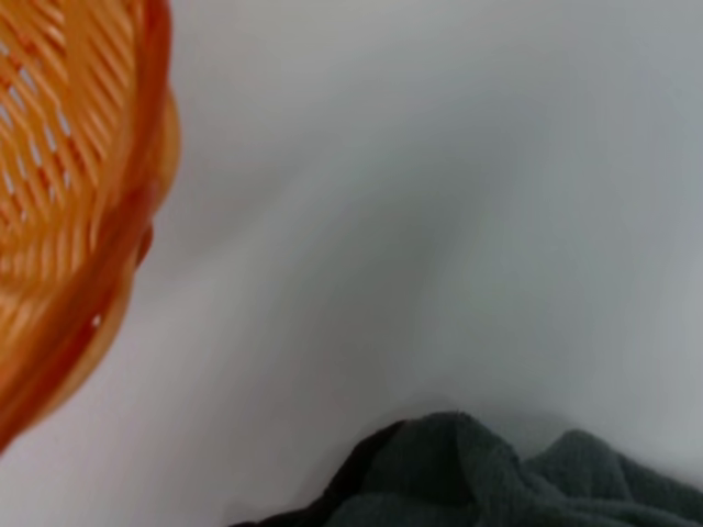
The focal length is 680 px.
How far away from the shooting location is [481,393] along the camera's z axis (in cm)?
20.9

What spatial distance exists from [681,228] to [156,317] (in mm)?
166

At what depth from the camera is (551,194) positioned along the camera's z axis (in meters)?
0.217

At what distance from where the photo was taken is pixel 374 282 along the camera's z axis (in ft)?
0.700

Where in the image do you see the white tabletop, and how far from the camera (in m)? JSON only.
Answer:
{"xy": [439, 199], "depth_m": 0.217}

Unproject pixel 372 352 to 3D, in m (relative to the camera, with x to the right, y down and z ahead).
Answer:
(0.012, 0.030, 0.210)

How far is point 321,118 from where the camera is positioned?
0.727 ft

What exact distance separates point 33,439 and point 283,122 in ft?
0.407

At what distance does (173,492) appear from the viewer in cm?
20.3

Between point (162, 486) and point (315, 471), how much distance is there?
46mm

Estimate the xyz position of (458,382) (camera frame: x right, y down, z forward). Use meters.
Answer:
(0.038, 0.039, 0.209)

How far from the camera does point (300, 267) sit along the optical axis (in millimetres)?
214

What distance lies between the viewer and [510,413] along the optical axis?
208mm

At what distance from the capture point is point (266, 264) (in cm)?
21.4

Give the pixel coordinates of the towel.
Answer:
(484, 471)
